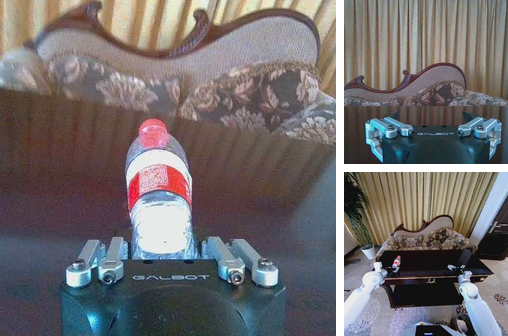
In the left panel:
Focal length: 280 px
### From this vantage point, how far off is the point at <317, 79>? I need it in centimeters. Leave out the unit.
154.5

### Estimate depth: the point at <285, 192>. I need it in centimeters. Leave out the unit.
41.6

### The point at <285, 107> or the point at <104, 16>, which one's closer?
point at <285, 107>

### What's the distance to the point at <110, 137> from the camera position? I need it in centimeters. Leave out the unit.
40.9

